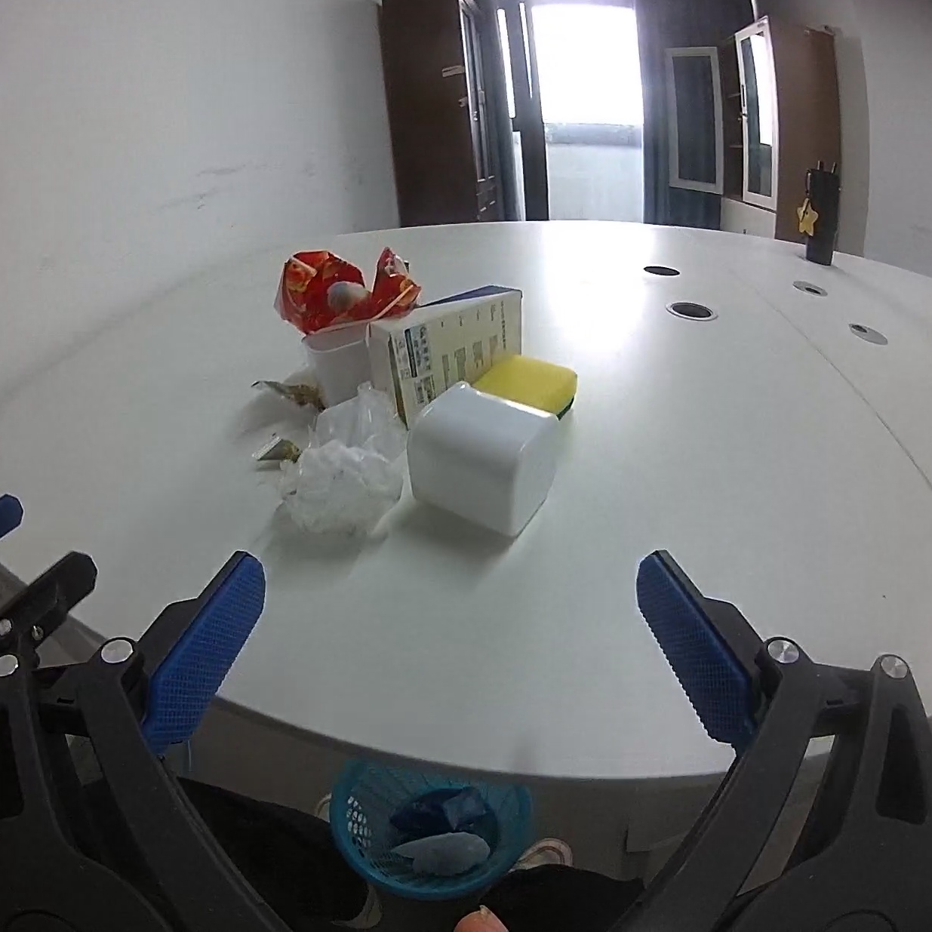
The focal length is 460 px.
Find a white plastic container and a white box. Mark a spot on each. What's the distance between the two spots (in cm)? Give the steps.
White plastic container: at (481, 453), depth: about 21.5 cm
White box: at (451, 340), depth: about 32.7 cm
Difference in the image plane: about 7.5 cm
Depth difference = 32.7 - 21.5 = 11.2 cm
Total distance = sqrt(difference in the image plane^2 + depth difference^2) = sqrt(7.5^2 + 11.2^2) = 13.5 cm
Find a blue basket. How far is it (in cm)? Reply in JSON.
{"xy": [367, 790], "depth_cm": 53.9}
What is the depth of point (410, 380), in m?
0.317
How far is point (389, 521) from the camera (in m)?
0.256
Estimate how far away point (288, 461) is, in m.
0.307
